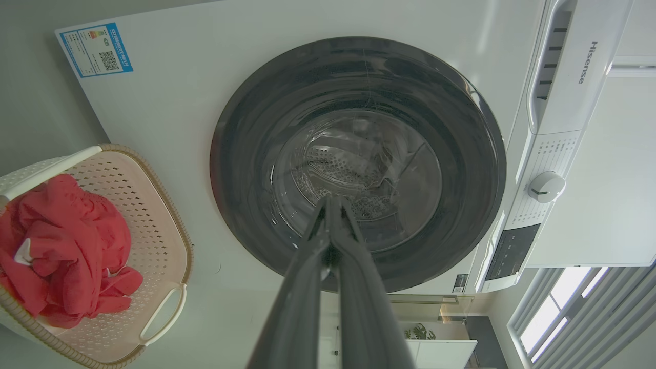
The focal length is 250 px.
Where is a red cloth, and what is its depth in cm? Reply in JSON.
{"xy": [62, 241], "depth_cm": 32.4}
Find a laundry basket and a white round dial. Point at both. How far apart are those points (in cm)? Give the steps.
Laundry basket: pixel (153, 205), depth ≈ 43.5 cm
White round dial: pixel (546, 185), depth ≈ 43.4 cm
Difference in the image plane ≈ 69.6 cm
Depth difference = 43.5 - 43.4 = 0.1 cm
Straight-line distance = sqrt(difference in the image plane^2 + depth difference^2) = sqrt(69.6^2 + 0.1^2) = 69.6 cm
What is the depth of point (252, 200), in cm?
45.8
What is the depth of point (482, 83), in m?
0.345
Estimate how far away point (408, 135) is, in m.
0.372
